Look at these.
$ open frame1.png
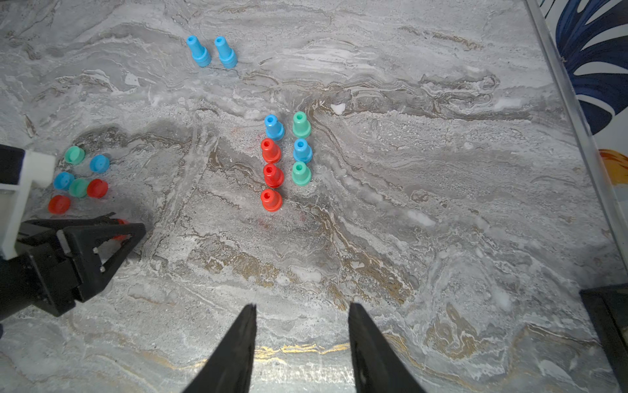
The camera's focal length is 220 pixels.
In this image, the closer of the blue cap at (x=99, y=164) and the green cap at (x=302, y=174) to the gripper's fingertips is the green cap.
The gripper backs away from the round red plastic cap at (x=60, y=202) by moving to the right.
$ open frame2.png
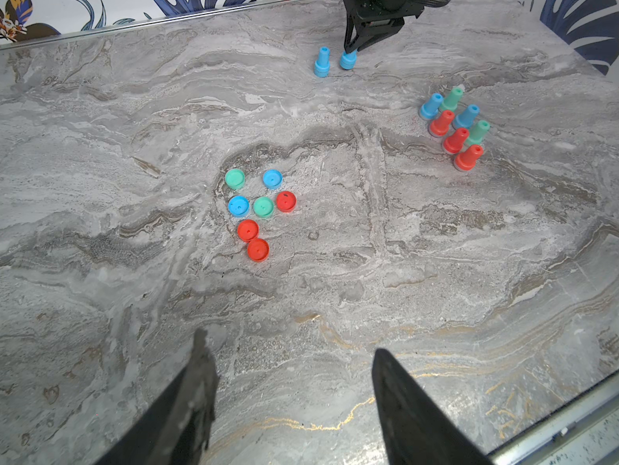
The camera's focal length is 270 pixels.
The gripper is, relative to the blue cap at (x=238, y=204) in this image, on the right.
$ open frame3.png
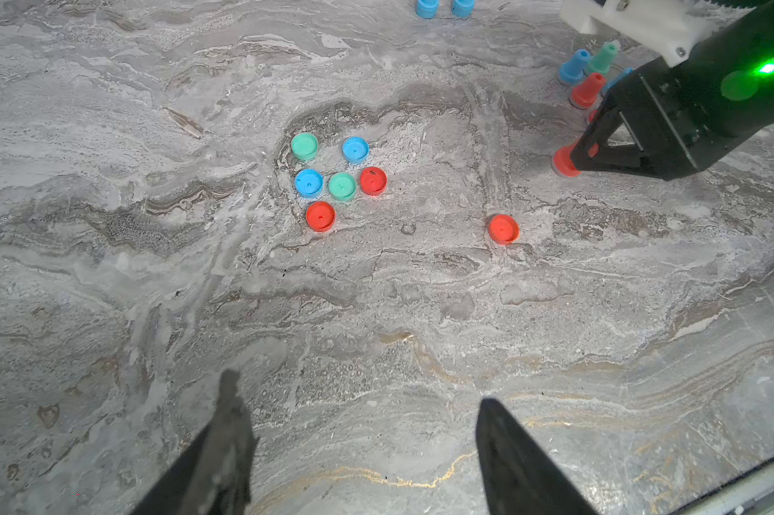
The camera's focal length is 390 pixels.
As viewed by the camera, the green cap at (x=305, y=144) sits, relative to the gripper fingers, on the left.
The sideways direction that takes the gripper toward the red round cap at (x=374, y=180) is right.
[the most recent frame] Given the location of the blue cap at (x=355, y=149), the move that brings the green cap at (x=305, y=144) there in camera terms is 4.9 centimeters to the right, 0.4 centimeters down and 0.2 centimeters forward.
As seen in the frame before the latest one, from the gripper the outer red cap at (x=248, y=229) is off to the left.
